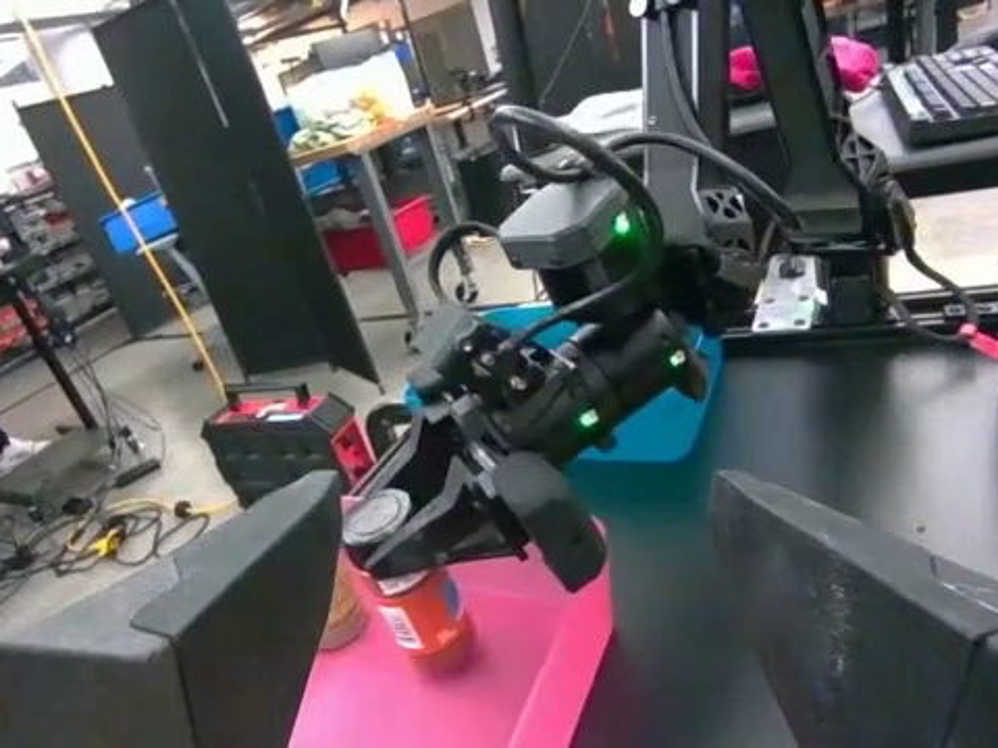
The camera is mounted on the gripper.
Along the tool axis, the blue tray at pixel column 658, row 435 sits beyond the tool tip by 37 centimeters.
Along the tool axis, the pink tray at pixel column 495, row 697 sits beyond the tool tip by 19 centimeters.
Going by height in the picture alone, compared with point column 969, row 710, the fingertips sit higher.
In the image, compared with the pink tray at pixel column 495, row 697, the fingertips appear higher.
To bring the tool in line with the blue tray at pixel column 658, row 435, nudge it right.
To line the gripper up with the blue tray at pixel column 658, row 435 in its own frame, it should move 13 centimeters right and 16 centimeters down.
